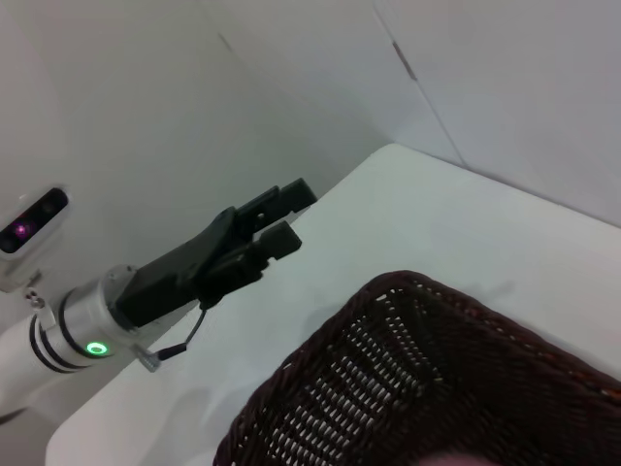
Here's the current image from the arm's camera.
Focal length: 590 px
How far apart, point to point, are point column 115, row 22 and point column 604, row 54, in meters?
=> 0.765
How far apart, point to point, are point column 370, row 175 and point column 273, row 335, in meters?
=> 0.289
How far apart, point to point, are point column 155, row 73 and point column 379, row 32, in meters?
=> 0.503
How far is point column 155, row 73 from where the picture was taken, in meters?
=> 0.992
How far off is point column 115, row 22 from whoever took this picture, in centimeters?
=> 93.3
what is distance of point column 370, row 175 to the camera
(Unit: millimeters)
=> 867
